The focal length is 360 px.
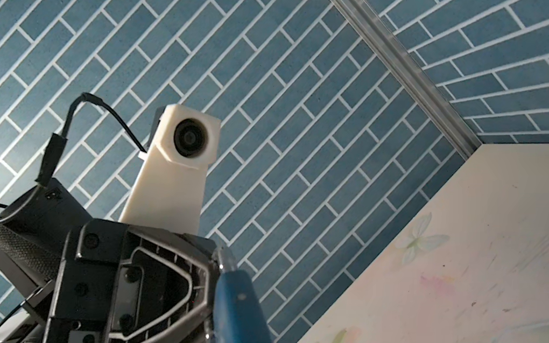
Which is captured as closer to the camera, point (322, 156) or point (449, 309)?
point (449, 309)

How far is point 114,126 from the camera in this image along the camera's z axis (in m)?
0.66

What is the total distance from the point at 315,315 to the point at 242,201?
0.27 m

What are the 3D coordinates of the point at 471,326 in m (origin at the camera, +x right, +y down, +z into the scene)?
(0.231, 0.171, 0.437)

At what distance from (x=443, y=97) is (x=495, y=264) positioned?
352 millimetres

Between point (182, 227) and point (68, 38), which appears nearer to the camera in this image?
point (182, 227)

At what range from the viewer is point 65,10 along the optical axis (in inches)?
25.19

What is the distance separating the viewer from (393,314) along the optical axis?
0.55 meters

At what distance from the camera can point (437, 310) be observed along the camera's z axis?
49.2 cm

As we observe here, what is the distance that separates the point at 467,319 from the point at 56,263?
0.45m

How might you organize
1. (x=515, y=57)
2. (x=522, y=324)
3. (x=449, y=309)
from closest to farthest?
(x=522, y=324), (x=449, y=309), (x=515, y=57)

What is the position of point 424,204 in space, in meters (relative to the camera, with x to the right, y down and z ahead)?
(0.305, 0.066, 0.764)

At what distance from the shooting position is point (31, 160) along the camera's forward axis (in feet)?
2.12

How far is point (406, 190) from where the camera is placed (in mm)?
759

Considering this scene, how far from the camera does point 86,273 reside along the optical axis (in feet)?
0.55

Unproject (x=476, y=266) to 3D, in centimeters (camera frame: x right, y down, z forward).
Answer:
(26.9, 12.1, 50.1)

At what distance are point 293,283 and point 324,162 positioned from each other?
23.8cm

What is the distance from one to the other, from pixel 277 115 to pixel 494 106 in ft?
1.20

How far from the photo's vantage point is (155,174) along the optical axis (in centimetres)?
19.9

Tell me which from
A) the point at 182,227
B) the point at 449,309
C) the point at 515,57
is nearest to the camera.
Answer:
the point at 182,227

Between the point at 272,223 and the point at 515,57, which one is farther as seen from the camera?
the point at 272,223

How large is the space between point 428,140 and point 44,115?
738 mm

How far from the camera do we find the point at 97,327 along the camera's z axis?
166 millimetres
